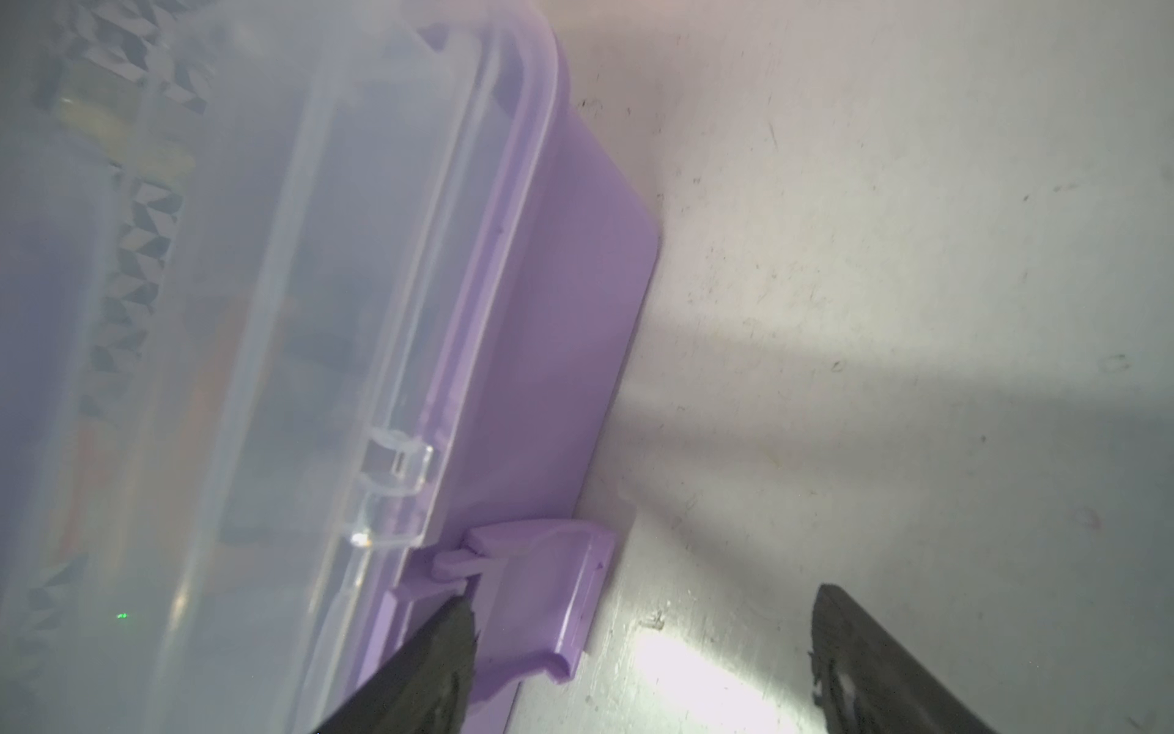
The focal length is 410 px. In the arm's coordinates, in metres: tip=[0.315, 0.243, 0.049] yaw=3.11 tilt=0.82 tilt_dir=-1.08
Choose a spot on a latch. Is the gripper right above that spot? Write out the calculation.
Latch: at (540, 591)
Where the gripper would land: (673, 578)
Error right in the image ≈ -0.032 m
Error up in the image ≈ -0.002 m
Image right, in the arm's axes = (cos(yaw), sin(yaw)) = (cos(3.11), sin(3.11)) = (-1.000, 0.032)
Image up, in the arm's axes = (-sin(yaw), cos(yaw)) = (-0.032, -1.000)
Move = error right × image right + error up × image up = -0.032 × (-1.000, 0.032) + (-0.002) × (-0.032, -1.000) = (0.032, 0.001) m
Goal = tip + move = (0.315, 0.243) + (0.032, 0.001) = (0.347, 0.244) m
Distance to move = √(0.032² + 0.001²) = 0.032 m
Lined up (within 0.02 m)? 0.032 ≥ 0.02, so no
